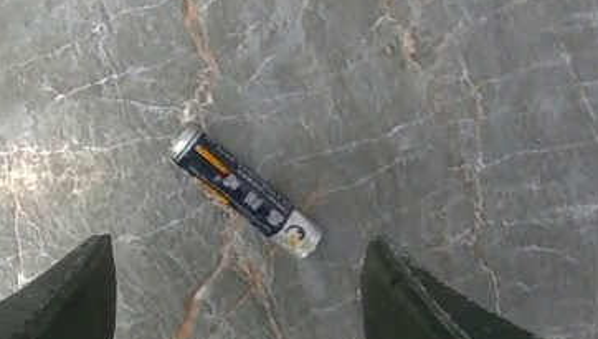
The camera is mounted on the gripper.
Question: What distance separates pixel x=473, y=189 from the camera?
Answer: 18.1 cm

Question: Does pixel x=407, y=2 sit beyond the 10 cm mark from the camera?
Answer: yes

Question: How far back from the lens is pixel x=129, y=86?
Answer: 16.8 cm

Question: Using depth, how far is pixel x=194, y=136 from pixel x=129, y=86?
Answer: 2.0 cm

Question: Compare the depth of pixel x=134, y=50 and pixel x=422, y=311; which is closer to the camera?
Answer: pixel x=422, y=311

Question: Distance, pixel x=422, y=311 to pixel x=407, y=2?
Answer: 9.0 cm

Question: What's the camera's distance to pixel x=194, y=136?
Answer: 16.7 cm

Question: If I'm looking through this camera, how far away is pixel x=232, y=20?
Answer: 16.7 cm

